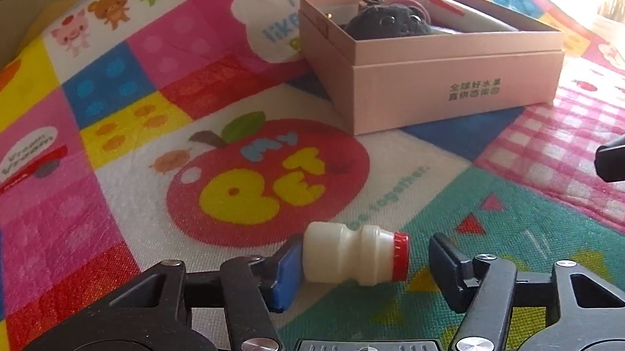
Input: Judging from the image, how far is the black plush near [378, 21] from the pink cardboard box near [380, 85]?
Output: Around 4.5 centimeters
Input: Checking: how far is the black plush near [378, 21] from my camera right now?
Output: Around 24.0 centimeters
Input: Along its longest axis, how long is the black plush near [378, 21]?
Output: Around 5.5 centimeters
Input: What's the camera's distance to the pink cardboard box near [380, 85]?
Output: Around 24.0 centimeters
